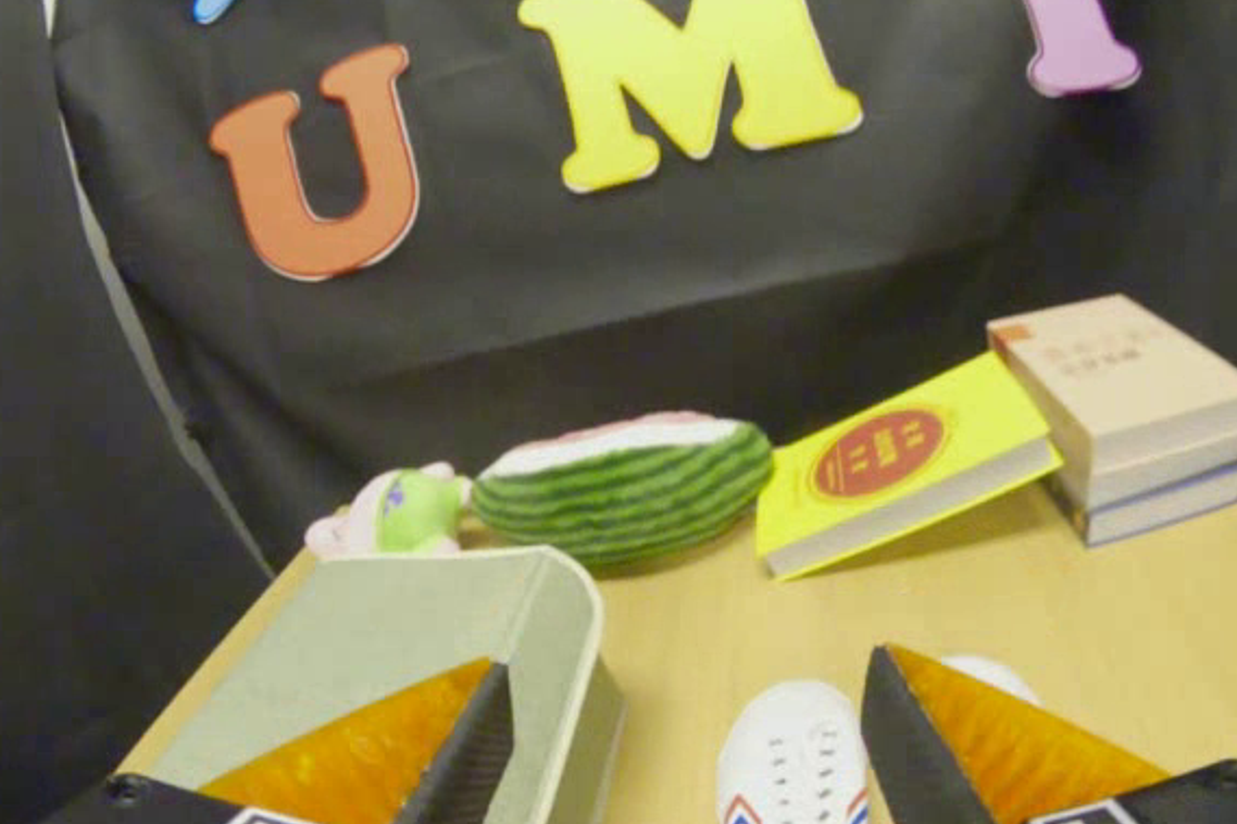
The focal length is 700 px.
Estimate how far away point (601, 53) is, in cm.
74.9
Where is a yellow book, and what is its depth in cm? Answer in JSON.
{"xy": [903, 462], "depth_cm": 59.2}
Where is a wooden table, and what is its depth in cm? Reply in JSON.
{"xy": [1227, 631], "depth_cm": 35.8}
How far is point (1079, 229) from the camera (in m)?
0.780
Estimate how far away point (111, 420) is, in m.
0.782
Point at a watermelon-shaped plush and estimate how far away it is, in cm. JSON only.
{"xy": [625, 483], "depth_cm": 61.0}
